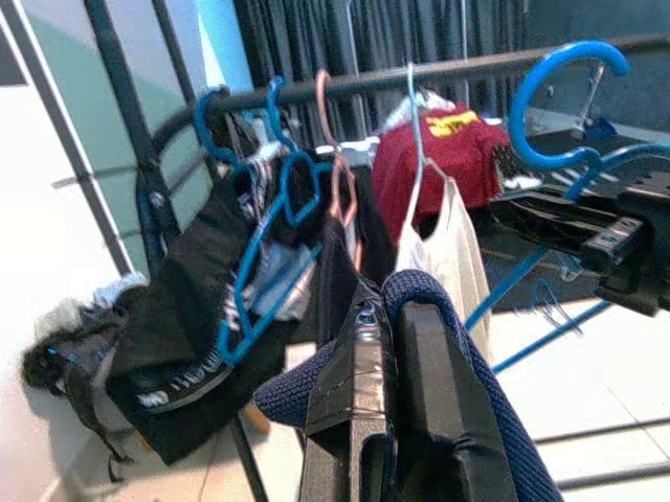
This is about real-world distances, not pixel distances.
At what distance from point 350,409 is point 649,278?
0.229 m

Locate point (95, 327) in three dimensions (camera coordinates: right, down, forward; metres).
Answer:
(-0.624, 0.195, 1.092)

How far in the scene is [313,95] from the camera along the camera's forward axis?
388 millimetres

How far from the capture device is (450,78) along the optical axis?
38.9cm

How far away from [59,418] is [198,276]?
917 millimetres

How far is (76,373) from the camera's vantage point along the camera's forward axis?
989mm

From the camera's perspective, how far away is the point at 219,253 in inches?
16.82

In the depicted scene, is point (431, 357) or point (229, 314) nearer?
point (431, 357)

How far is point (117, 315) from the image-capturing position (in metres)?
1.134

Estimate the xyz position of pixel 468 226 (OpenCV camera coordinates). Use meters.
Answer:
(0.148, -0.029, 0.485)

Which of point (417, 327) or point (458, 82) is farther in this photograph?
point (458, 82)

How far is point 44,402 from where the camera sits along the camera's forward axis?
101.5 centimetres

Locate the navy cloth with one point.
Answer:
(504,417)

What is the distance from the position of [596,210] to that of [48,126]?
1328 millimetres

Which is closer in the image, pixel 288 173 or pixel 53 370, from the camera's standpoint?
pixel 288 173

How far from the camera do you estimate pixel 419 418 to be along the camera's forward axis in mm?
63

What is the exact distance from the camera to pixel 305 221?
446 millimetres

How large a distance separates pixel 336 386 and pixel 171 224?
382 mm
